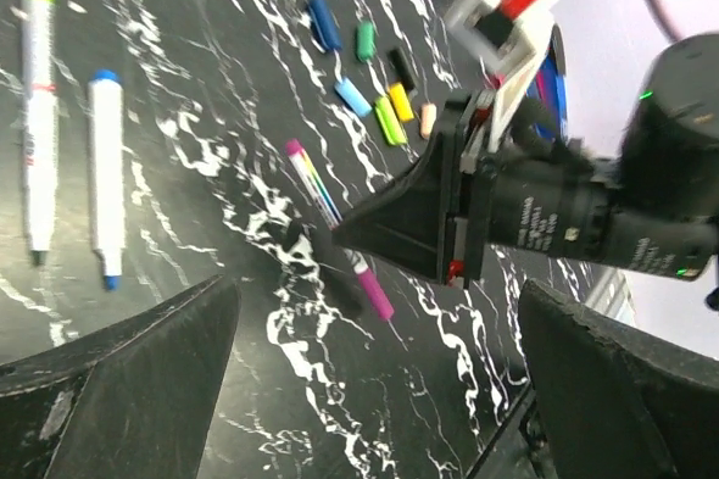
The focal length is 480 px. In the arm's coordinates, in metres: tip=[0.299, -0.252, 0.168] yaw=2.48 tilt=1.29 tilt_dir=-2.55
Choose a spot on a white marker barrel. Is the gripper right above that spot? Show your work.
White marker barrel: at (104, 85)
Spot straight below the gripper: (165, 318)
Offset right in the image ≈ -0.050 m
Offset up in the image ≈ 0.113 m
Image right, in the arm's axes = (cos(yaw), sin(yaw)) = (cos(2.48), sin(2.48)) = (-0.789, 0.614)
Image up, in the arm's axes = (-sin(yaw), cos(yaw)) = (-0.614, -0.789)
Move = offset right * image right + offset up * image up = -0.050 * (-0.789, 0.614) + 0.113 * (-0.614, -0.789) = (-0.030, -0.120) m
Target = tip + move = (0.299, -0.252) + (-0.030, -0.120) = (0.269, -0.372) m
Length of the move = sqrt((-0.030)^2 + (-0.120)^2) = 0.124 m
Lined up (within 0.02 m)? 0.124 >= 0.02, so no
